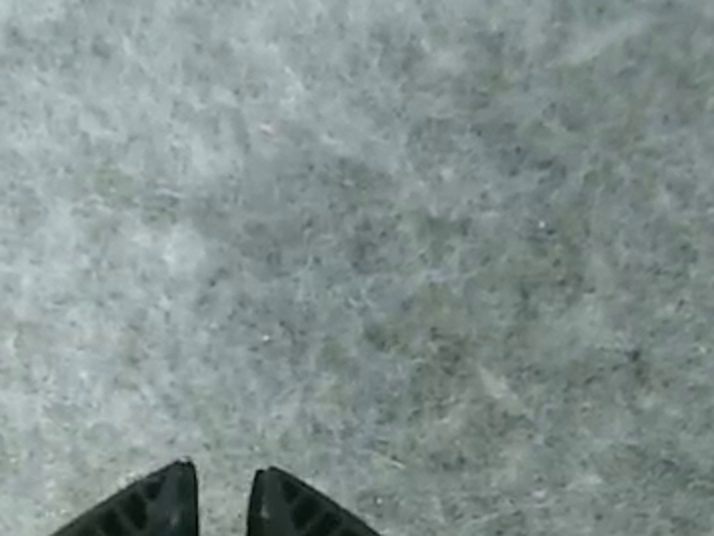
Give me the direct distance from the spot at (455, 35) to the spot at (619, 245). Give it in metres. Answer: 0.042 metres
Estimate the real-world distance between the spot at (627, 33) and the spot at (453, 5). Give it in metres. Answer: 0.027 metres
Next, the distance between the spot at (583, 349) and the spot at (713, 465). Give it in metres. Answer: 0.030 metres
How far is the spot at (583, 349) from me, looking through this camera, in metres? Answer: 0.151 metres
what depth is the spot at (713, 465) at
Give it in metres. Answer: 0.155 metres
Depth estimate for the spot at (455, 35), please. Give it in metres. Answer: 0.145 metres
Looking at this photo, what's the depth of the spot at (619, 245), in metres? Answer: 0.150 metres
